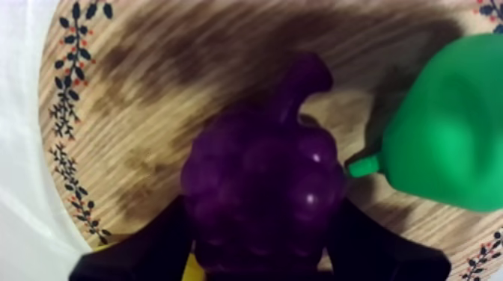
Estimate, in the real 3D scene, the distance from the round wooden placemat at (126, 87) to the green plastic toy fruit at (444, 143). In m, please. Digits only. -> 0.141
